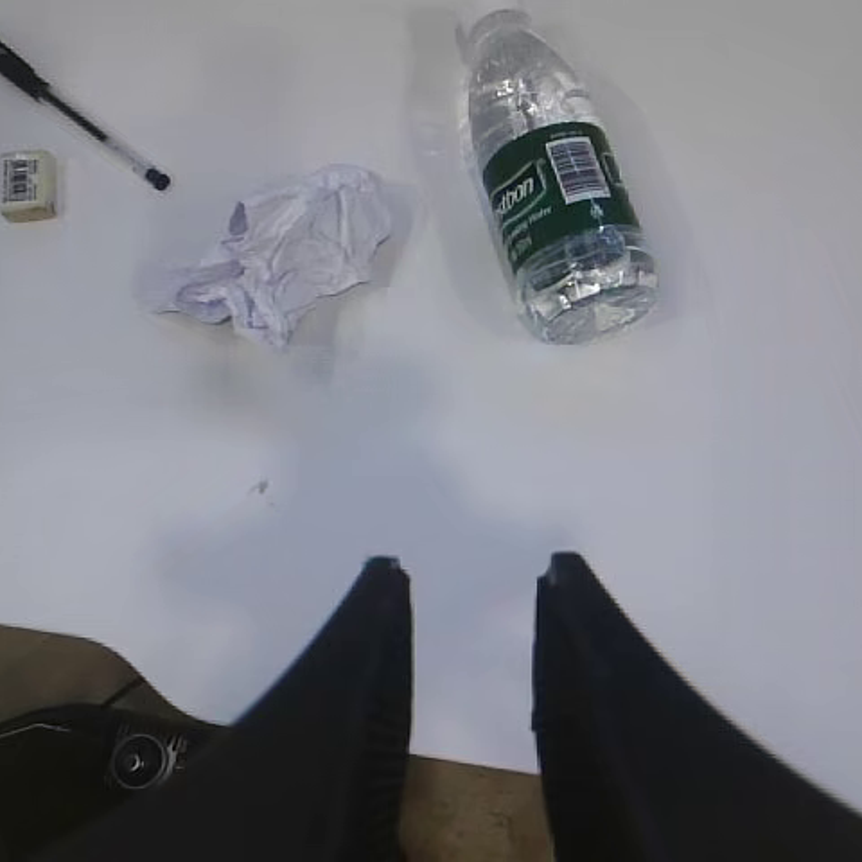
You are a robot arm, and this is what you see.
Reading the scene right to left like a line of text, which comes first, the bottle seen at (568,228) or the pen seen at (4,61)?
The bottle
In a mirror-image copy of the picture, is the pen seen at (4,61) farther left than the bottle seen at (568,228)?
No
